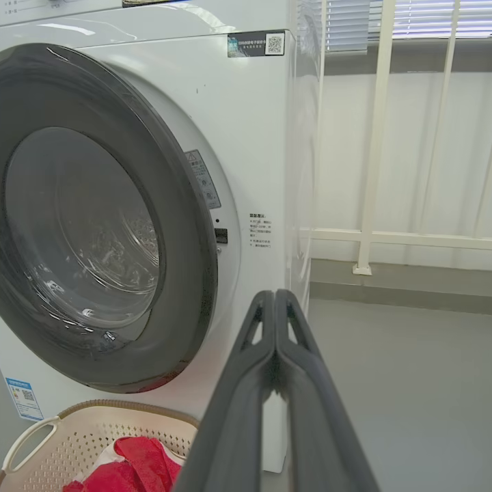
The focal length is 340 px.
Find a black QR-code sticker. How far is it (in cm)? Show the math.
Pixel: (256, 44)
Opposite edges: (227, 45), (284, 42)
Span in pixels = sqrt((284 - 227)^2 + (45 - 42)^2) = 57 px
Real span: about 6.6 cm
Distance = focal length * real span / span in pixels = 340 * 6.6 / 57 = 39.4 cm
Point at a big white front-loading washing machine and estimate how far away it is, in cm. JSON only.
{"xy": [253, 137], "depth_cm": 41.6}
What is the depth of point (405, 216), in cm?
137.2
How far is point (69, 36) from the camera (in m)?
0.42
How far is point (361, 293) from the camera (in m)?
1.31
